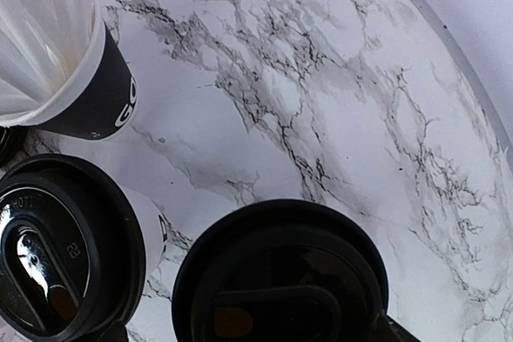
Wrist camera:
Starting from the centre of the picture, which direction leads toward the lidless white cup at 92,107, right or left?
left
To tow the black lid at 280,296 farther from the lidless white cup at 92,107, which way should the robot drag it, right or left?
right
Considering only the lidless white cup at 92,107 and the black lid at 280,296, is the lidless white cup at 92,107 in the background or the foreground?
the background
